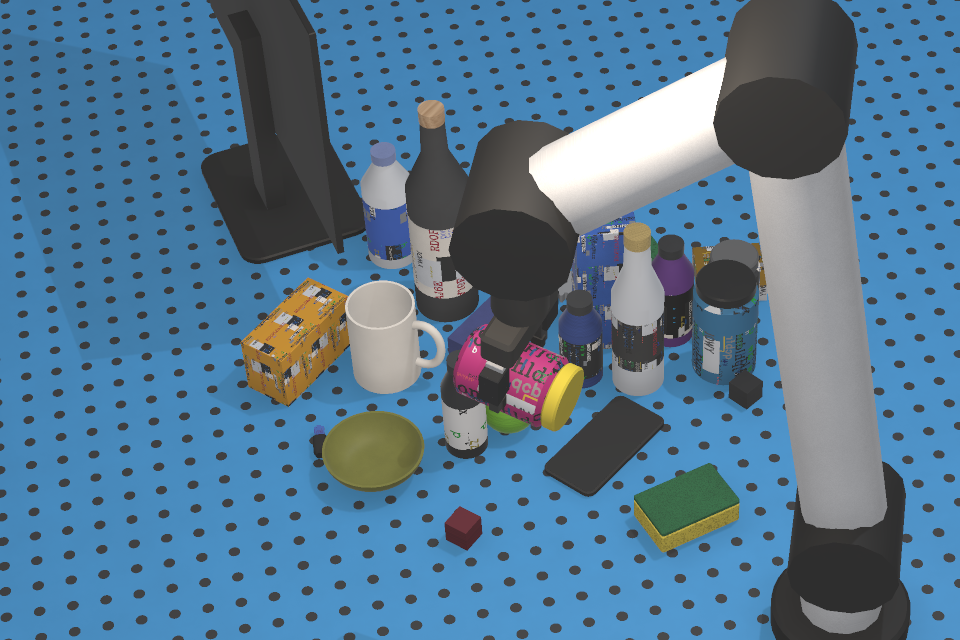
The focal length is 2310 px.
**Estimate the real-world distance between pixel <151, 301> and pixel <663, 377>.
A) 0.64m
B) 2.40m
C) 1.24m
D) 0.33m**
A

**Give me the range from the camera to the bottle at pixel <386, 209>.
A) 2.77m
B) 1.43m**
A

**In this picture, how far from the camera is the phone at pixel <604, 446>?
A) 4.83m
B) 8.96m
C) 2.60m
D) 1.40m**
C

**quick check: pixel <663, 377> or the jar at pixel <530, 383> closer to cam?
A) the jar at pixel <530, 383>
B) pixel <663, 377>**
A

